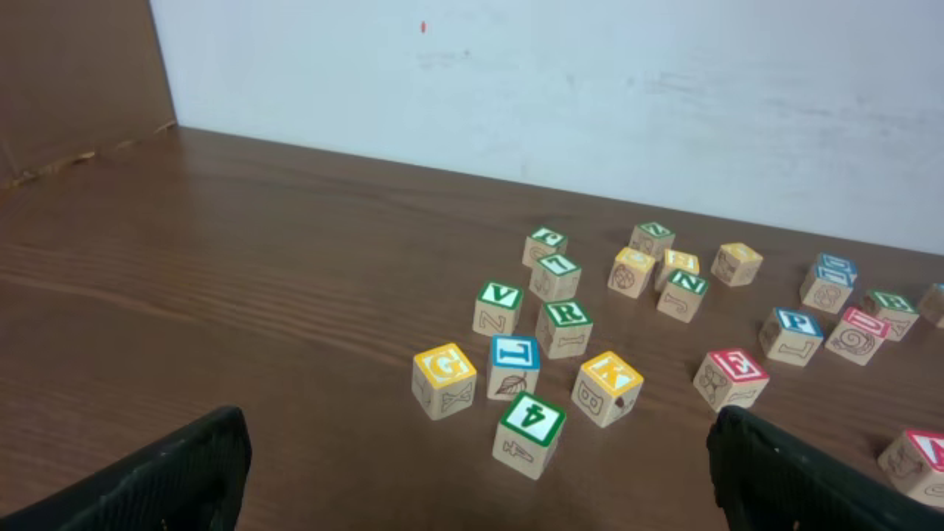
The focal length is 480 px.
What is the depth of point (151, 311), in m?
0.353
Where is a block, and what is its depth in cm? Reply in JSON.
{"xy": [533, 421], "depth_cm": 26.9}
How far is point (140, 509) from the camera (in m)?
0.066
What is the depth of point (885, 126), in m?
0.514
